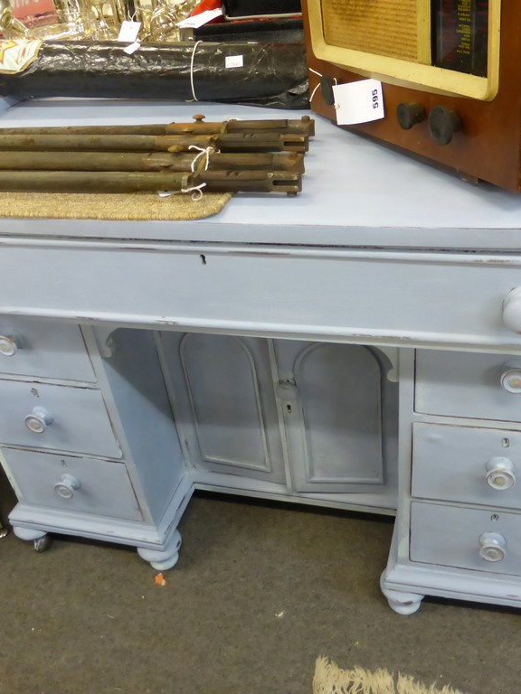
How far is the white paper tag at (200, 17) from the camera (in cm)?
109.9
